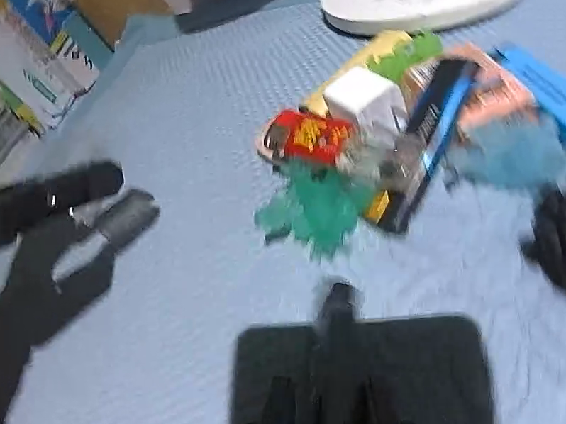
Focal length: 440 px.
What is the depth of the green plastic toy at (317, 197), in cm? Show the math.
Real size ~ 3.5 cm
Edge pixels: (298, 240), (330, 169)
Apparent size = sqrt((330 - 298)**2 + (240 - 169)**2) = 78 px
Depth = focal length * real size / apparent size = 440 * 3.5 / 78 = 19.7 cm
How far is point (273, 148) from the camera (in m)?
0.224
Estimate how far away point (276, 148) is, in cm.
22.0
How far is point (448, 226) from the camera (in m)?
0.171
